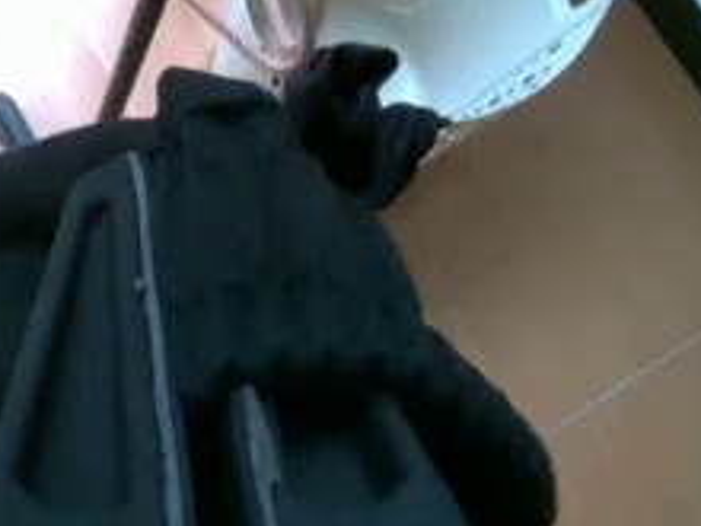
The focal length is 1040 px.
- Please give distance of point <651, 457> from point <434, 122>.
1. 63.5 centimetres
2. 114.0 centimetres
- 1
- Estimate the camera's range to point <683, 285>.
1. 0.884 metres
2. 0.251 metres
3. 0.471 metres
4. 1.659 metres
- 4
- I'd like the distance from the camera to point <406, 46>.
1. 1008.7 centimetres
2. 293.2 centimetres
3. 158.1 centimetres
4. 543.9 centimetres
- 3
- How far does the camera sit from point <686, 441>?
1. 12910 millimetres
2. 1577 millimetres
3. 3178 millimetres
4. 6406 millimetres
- 2
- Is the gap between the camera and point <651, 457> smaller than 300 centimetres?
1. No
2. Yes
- 2
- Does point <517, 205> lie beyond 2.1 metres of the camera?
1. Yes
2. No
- 2
